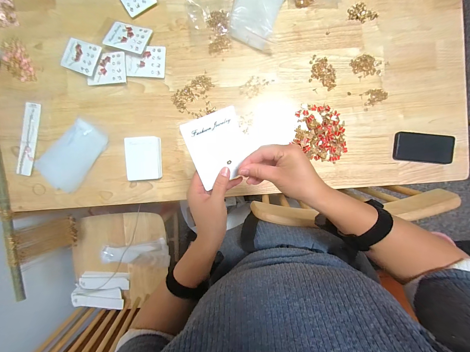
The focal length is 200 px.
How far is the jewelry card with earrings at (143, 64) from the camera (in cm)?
53.6
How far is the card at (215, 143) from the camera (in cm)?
29.2
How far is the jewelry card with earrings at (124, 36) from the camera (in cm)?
53.4
